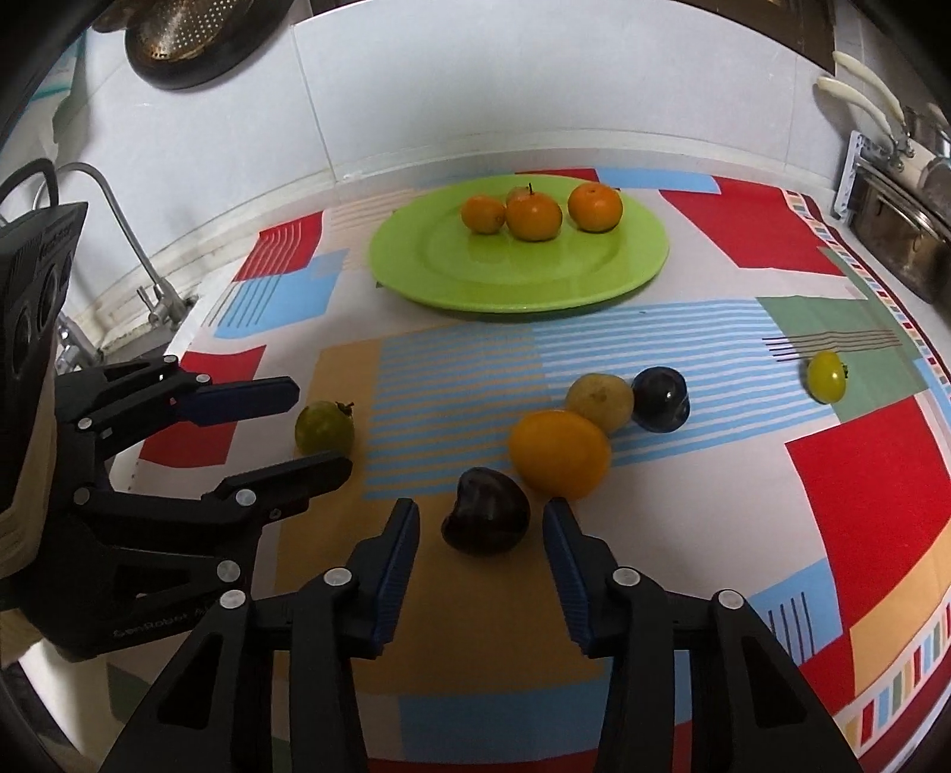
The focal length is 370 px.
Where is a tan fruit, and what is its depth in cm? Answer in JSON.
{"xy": [599, 400], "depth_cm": 13.2}
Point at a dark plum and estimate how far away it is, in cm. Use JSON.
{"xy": [486, 517], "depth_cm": 11.5}
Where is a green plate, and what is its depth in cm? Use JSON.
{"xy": [535, 279], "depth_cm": 21.5}
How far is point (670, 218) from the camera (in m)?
0.27
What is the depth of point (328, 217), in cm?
32.2
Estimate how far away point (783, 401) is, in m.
0.15
